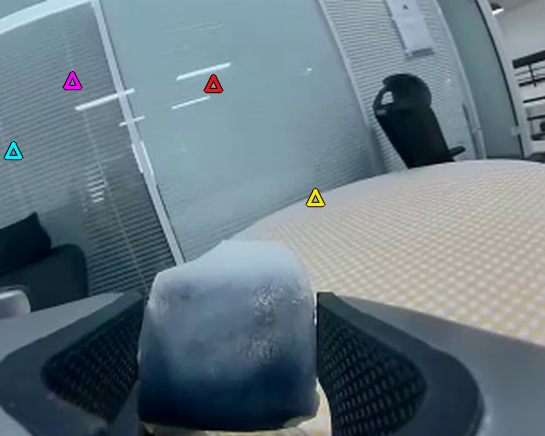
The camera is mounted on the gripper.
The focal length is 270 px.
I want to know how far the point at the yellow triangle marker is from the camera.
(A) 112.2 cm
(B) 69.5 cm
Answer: A
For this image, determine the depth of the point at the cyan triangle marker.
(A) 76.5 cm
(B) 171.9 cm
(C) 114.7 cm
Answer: A
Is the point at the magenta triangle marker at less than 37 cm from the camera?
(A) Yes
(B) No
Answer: B
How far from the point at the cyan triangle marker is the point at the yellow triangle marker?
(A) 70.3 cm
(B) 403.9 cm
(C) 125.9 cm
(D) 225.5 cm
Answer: C
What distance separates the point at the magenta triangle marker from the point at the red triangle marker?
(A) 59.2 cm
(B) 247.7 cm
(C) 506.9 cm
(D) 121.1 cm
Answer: A
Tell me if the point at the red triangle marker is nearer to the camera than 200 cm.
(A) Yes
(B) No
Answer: A
